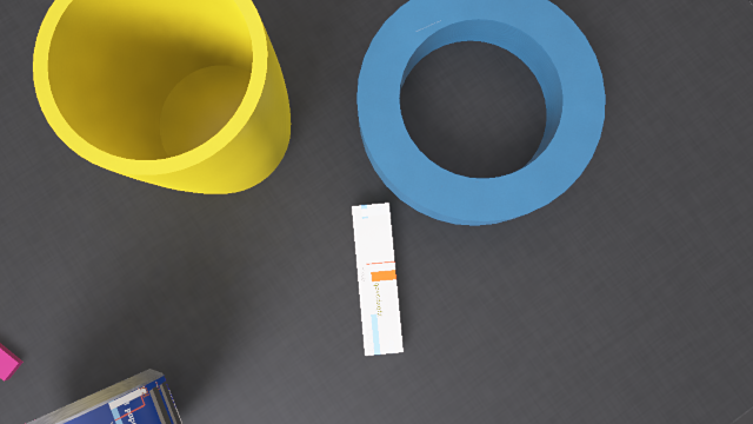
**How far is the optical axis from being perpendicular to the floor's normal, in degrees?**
approximately 84°

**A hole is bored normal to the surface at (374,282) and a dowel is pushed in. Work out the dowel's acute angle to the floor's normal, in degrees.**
approximately 0°

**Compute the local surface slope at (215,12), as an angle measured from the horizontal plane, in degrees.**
approximately 88°

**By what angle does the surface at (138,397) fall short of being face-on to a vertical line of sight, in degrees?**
approximately 73°

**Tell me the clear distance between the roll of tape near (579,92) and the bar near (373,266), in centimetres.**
approximately 0.6 centimeters

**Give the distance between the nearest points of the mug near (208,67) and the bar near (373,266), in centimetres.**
approximately 4.2 centimeters

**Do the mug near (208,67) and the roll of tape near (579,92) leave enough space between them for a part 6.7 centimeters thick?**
no

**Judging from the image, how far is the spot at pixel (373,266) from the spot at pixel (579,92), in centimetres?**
approximately 12.6 centimeters

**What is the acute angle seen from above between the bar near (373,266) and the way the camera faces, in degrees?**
approximately 5°

